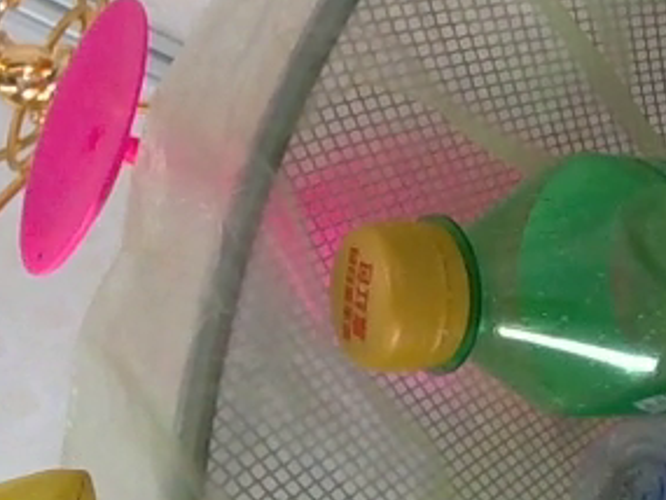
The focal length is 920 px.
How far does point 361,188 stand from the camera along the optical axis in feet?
0.62

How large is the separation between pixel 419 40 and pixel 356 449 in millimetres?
84

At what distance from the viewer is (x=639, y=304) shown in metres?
0.18

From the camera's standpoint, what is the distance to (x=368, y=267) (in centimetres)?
17.9

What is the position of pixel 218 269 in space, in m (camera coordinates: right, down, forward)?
(-0.022, 0.004, 0.182)

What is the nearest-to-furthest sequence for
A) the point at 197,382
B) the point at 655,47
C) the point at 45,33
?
the point at 197,382
the point at 655,47
the point at 45,33

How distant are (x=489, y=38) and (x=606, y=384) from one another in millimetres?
74

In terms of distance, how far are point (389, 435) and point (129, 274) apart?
0.06 metres

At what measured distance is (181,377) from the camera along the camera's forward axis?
0.568 feet

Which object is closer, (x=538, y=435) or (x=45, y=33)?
(x=538, y=435)

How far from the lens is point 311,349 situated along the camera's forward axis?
0.613 feet

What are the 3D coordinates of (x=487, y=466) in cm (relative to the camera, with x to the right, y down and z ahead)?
(3.4, 4.7, 20.3)

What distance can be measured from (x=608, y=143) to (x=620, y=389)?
5.5 centimetres

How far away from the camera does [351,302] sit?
184mm

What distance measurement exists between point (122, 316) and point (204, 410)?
31 millimetres

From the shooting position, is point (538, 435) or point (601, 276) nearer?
point (601, 276)

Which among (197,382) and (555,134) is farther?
(555,134)

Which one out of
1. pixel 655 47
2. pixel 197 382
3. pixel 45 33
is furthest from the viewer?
pixel 45 33

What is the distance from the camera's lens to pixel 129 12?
0.23 meters

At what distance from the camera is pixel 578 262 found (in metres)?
0.18

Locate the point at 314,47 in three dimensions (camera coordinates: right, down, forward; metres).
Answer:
(-0.004, -0.041, 0.183)

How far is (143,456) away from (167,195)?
5.5cm

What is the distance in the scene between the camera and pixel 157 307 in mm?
184
